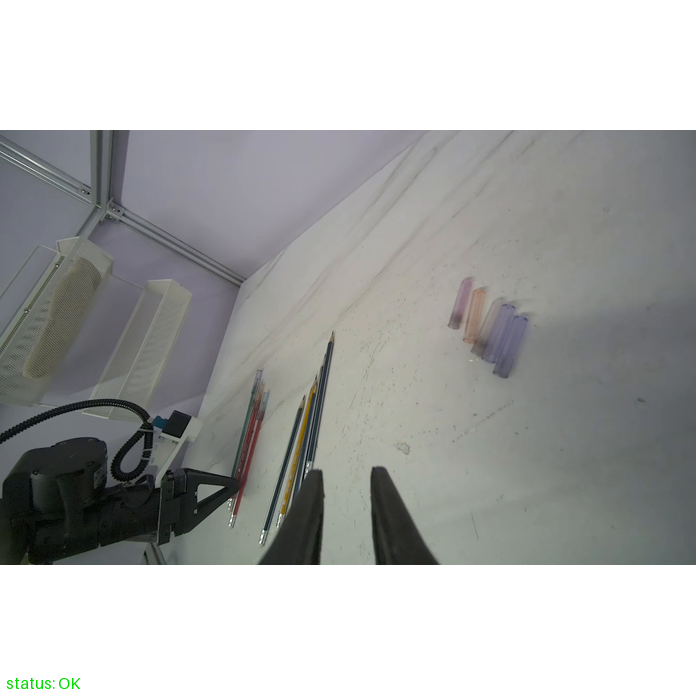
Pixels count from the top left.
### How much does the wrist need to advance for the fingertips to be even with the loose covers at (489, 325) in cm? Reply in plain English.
Only counting the approach direction, the loose covers at (489, 325) is forward of the fingertip plane by 13.2 cm.

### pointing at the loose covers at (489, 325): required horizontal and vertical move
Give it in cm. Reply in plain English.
You point straight at the loose covers at (489, 325) after moving 12.4 cm right and 0.6 cm up.

